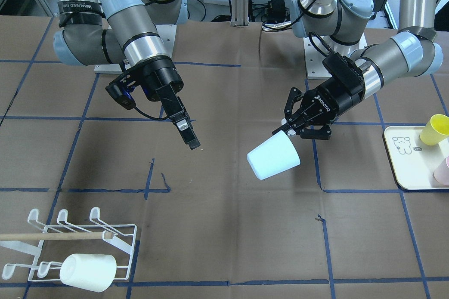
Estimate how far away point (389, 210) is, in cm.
84.5
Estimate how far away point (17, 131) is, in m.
0.91
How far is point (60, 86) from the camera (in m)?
1.00
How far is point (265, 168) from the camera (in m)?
0.56
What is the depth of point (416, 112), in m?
1.03
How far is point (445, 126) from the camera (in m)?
0.94
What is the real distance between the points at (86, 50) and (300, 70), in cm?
69.0
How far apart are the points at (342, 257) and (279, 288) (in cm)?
18.0
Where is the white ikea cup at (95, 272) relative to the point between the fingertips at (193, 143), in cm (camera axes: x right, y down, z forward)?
-20.5, 26.1, 3.3
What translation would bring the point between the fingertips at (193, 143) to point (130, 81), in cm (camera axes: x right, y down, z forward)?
-11.8, -11.8, -0.6
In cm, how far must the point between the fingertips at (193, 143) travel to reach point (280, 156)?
17.0
